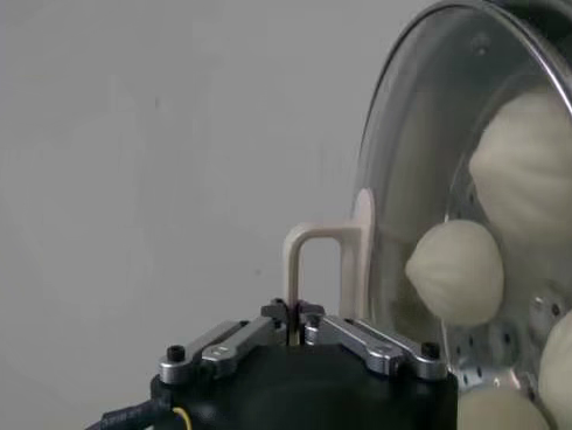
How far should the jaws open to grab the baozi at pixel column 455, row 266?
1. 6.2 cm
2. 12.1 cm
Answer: 1. 6.2 cm
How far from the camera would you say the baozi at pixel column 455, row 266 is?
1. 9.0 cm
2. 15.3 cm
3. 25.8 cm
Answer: 3. 25.8 cm
